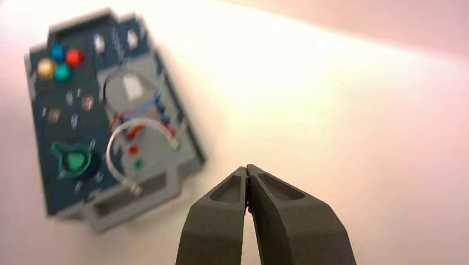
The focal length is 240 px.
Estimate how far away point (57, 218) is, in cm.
30.3
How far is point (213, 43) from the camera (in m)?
0.512
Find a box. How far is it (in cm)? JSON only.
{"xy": [89, 183], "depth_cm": 31.6}
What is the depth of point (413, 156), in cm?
39.1
